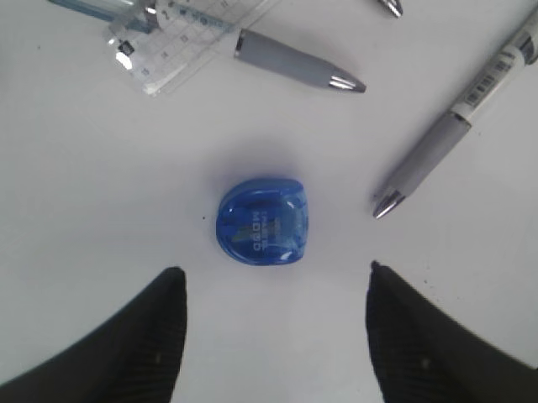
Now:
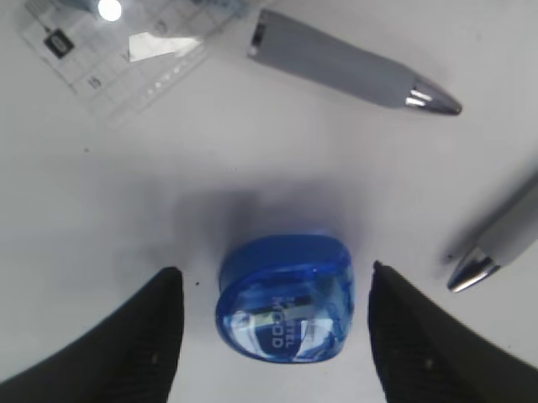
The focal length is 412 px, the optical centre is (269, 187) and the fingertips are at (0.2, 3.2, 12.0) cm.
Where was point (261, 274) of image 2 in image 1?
[244, 197]
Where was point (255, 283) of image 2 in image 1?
[240, 203]
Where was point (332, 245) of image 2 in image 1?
[291, 181]
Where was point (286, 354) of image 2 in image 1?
[263, 256]
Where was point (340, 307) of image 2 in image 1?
[299, 220]
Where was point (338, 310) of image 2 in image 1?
[297, 222]
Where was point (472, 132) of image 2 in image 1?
[375, 105]
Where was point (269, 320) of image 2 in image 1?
[250, 231]
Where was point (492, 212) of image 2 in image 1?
[398, 162]
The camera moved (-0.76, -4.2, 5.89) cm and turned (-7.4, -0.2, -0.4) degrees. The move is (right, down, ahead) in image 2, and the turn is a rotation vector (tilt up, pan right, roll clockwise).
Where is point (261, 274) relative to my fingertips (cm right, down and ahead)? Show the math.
Match in image 1: (244, 197)
Lens distortion: small
With the camera's turn undone = (244, 197) rotated by (7.4, 0.2, 0.4) degrees = (245, 143)
Disparity in y = 143 − 274 = -131 px
Pixels from centre = 143 − 187 = -44 px
Depth = (focal length × move down − pixels from centre × move ahead) / disparity = (412 × (-4.2) − (-44) × 5.89) / (-131) = (-1730.4 − (-259.16)) / (-131) = -1471.24 / (-131) = 11.2 cm
Right of the camera = (x − centre x) × depth / focal length = (261 − 269) × 11.2 / 412 = -0.2 cm
Down from the camera = (y − centre y) × depth / focal length = (274 − 187) × 11.2 / 412 = 2.4 cm
Offset = (right, down, depth) − fingertips = (-0.2, 2.4, 11.2) − (0.2, 3.2, 12.0) = (-0.4, -0.8, -0.8) cm
If I closed now, would that point be between the fingertips? maybe
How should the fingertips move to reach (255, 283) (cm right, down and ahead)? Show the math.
Match in image 1: (240, 203)
Lens distortion: small
With the camera's turn undone = (240, 203) rotated by (7.4, 0.2, 0.4) degrees = (241, 149)
Disparity in y = 149 − 283 = -134 px
Pixels from centre = 149 − 187 = -38 px
Depth = (focal length × move down − pixels from centre × move ahead) / disparity = (412 × (-4.2) − (-38) × 5.89) / (-134) = (-1730.4 − (-223.82)) / (-134) = -1506.58 / (-134) = 11.2 cm
Right of the camera = (x − centre x) × depth / focal length = (255 − 269) × 11.2 / 412 = -0.4 cm
Down from the camera = (y − centre y) × depth / focal length = (283 − 187) × 11.2 / 412 = 2.6 cm
Offset = (right, down, depth) − fingertips = (-0.4, 2.6, 11.2) − (0.2, 3.2, 12.0) = (-0.6, -0.6, -0.8) cm
If I closed now, would that point be between the fingertips? yes
